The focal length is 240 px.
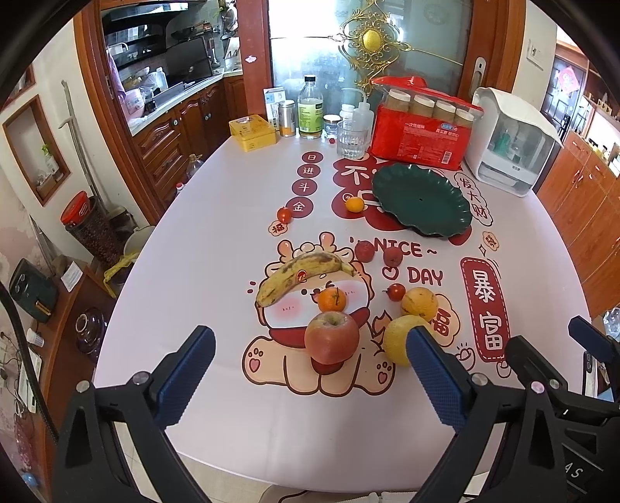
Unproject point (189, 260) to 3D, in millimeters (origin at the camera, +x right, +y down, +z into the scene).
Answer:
(-216, -4, 394)

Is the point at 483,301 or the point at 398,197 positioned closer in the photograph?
the point at 483,301

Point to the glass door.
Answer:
(372,58)

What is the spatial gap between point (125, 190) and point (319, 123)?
1.12 metres

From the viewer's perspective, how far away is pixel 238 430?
24.3 centimetres

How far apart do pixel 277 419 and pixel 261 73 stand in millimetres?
847

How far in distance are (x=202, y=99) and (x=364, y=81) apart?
1.47m

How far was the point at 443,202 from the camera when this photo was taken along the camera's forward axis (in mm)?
471

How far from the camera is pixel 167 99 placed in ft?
3.56

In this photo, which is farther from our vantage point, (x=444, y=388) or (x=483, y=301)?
(x=483, y=301)

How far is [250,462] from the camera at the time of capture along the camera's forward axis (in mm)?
216

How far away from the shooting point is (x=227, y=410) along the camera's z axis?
257 mm

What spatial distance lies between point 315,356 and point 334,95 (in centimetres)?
72.9

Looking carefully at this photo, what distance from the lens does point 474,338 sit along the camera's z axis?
0.997 feet

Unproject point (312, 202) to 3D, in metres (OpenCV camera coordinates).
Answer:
(0.007, -0.122, 0.474)

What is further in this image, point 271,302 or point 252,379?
point 271,302

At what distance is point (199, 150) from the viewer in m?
1.56

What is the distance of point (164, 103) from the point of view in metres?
1.07
